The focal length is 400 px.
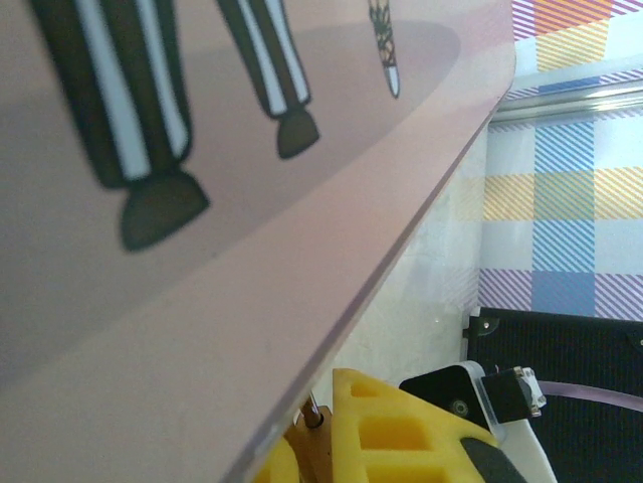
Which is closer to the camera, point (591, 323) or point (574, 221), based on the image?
point (591, 323)

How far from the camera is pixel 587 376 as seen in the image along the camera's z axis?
43.7cm

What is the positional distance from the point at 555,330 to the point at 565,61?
1.407 feet

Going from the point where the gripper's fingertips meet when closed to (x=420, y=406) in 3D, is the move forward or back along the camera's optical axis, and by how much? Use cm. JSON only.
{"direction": "back", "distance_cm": 2.1}

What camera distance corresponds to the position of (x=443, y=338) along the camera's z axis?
17.16 inches

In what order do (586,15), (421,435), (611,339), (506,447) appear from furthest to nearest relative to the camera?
(586,15) → (611,339) → (506,447) → (421,435)

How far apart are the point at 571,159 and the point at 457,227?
0.346 meters

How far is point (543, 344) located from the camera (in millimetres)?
467

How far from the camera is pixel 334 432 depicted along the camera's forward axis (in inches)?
2.51

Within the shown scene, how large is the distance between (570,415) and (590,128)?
49.2 centimetres

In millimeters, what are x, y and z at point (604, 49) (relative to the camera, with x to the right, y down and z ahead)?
(428, -286, 580)

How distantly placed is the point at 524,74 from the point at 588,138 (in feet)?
0.514

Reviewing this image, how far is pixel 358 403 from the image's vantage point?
0.240 ft

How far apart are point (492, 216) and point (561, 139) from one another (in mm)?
177

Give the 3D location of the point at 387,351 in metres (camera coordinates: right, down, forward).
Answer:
(0.052, 0.080, 0.289)

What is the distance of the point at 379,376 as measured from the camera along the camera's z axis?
0.276 metres

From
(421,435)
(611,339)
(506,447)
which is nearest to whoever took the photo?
(421,435)

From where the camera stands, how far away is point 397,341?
308 millimetres

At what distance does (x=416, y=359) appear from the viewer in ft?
1.151

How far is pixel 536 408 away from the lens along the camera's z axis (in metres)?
0.188

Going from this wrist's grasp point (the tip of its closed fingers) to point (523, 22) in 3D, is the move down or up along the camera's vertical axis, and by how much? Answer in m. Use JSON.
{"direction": "up", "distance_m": 0.343}

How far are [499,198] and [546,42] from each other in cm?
25.7

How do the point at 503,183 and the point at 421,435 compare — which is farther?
the point at 503,183

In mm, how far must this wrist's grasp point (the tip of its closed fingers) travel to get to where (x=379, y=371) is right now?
196

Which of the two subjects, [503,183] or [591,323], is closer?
[591,323]

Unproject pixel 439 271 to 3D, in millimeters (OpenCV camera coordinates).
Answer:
(130, 30, 414)

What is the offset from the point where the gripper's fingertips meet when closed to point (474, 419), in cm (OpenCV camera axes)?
(7.6, 5.0, 9.7)
